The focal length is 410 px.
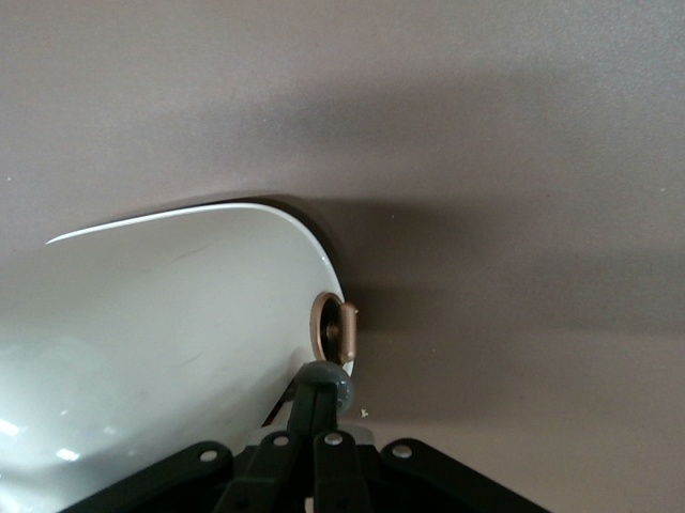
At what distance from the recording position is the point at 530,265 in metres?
0.205

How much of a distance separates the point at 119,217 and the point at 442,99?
0.744 ft

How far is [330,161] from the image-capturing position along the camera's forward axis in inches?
8.65

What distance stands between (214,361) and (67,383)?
0.041 metres

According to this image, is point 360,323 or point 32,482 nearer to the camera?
point 32,482

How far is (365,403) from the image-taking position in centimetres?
27.3

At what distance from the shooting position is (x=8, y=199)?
1.034ft

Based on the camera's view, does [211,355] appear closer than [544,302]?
Yes

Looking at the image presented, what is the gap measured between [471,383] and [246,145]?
0.188m

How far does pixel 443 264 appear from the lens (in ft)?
0.721

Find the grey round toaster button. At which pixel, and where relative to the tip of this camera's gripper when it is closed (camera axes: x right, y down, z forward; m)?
[347, 332], offset (0.010, -0.016, 0.049)

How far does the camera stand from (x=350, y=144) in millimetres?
213

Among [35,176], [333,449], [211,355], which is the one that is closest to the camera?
[333,449]

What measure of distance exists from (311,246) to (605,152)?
0.142 meters

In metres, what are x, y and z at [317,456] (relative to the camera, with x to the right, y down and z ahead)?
(-0.008, 0.051, 0.104)

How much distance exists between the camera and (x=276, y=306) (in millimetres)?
173

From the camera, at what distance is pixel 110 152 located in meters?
0.266

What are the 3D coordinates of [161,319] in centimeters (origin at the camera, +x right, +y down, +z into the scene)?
(-6.1, 2.0, 13.5)
